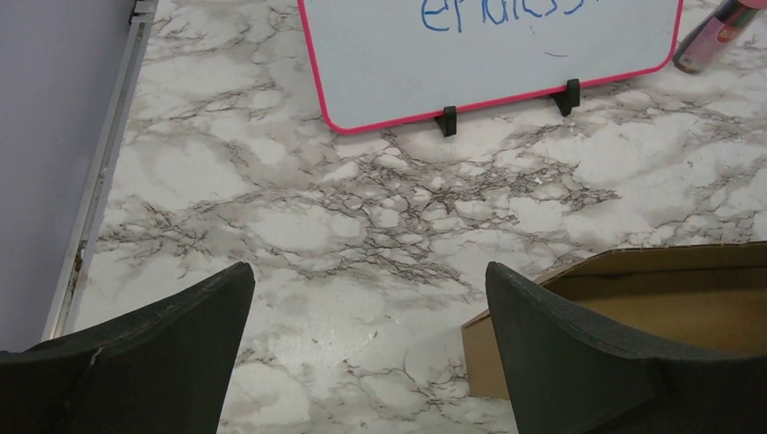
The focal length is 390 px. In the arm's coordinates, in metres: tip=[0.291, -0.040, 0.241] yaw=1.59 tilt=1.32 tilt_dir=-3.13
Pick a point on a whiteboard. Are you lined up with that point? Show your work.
Whiteboard: at (411, 56)
Going straight down, the gripper lands at: (369, 351)
Offset right in the picture ≈ 0.038 m
Offset up in the picture ≈ 0.277 m
Picture right, in the arm's axes = (cos(yaw), sin(yaw)) = (cos(1.59), sin(1.59)) = (-0.019, 1.000)
Picture up, in the arm's axes = (-sin(yaw), cos(yaw)) = (-1.000, -0.019)
Move = offset right × picture right + offset up × picture up = 0.038 × (-0.019, 1.000) + 0.277 × (-1.000, -0.019) = (-0.278, 0.033) m
New position = tip + move = (0.291, -0.040) + (-0.278, 0.033) = (0.013, -0.007) m
Length of the move = √((-0.278)² + 0.033²) = 0.280 m
Lined up (within 0.02 m)? 0.280 ≥ 0.02, so no
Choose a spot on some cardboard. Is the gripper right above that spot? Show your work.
Cardboard: at (683, 293)
Going straight down, the gripper lands at: (369, 351)
Offset right in the picture ≈ 0.158 m
Offset up in the picture ≈ 0.004 m
Picture right, in the arm's axes = (cos(yaw), sin(yaw)) = (cos(1.59), sin(1.59)) = (-0.019, 1.000)
Picture up, in the arm's axes = (-sin(yaw), cos(yaw)) = (-1.000, -0.019)
Move = offset right × picture right + offset up × picture up = 0.158 × (-0.019, 1.000) + 0.004 × (-1.000, -0.019) = (-0.007, 0.158) m
New position = tip + move = (0.291, -0.040) + (-0.007, 0.158) = (0.284, 0.118) m
Length of the move = √((-0.007)² + 0.158²) = 0.158 m
Lined up (within 0.02 m)? 0.158 ≥ 0.02, so no
